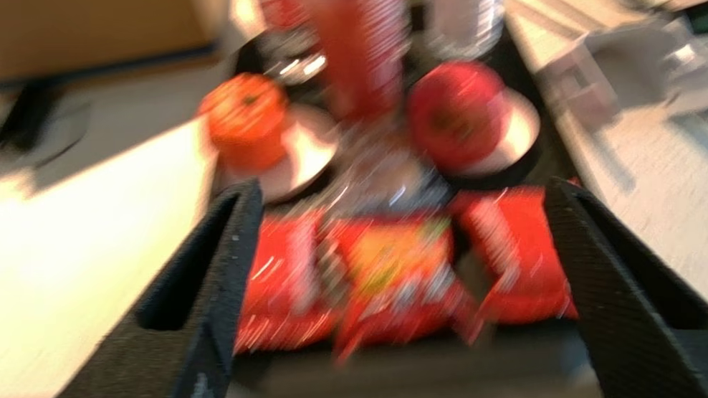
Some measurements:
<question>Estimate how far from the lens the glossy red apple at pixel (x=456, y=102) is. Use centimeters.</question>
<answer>33.6 cm.</answer>
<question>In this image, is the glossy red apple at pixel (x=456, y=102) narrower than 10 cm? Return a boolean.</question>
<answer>True</answer>
